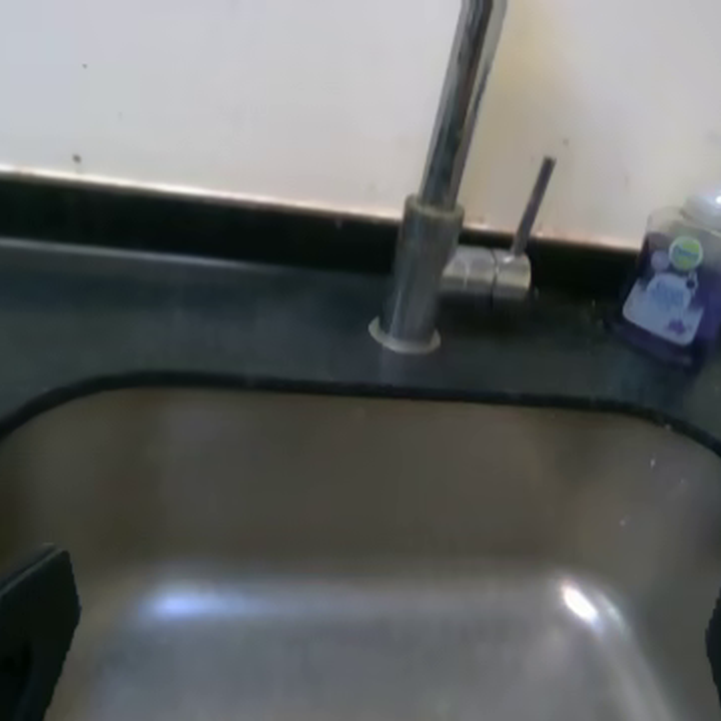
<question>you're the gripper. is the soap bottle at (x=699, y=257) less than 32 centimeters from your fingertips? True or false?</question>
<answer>false</answer>
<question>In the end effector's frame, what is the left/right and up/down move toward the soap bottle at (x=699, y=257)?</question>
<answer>right: 20.3 centimeters and down: 6.9 centimeters</answer>
